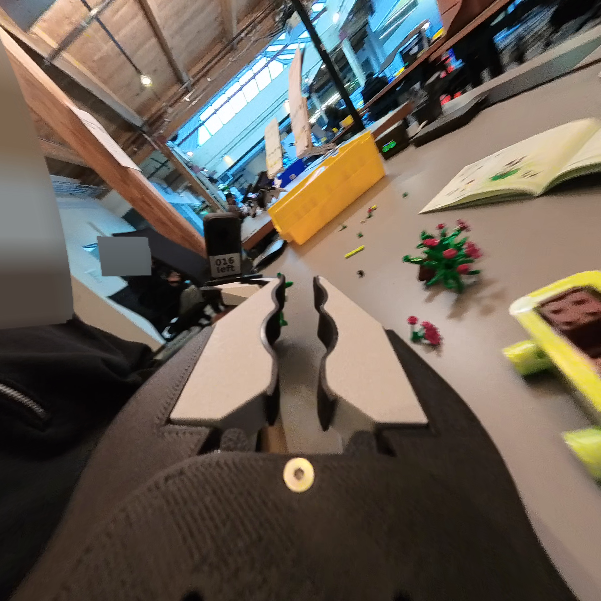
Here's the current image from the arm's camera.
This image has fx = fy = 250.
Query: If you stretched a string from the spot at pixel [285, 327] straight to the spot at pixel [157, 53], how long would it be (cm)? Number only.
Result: 590.1
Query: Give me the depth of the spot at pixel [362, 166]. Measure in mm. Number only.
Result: 580
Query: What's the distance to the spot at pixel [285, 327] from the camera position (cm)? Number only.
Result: 36.4
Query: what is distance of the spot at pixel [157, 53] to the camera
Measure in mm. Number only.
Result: 4048
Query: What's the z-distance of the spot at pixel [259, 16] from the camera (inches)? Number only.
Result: 183.6
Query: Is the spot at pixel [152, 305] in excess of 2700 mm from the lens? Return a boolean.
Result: False
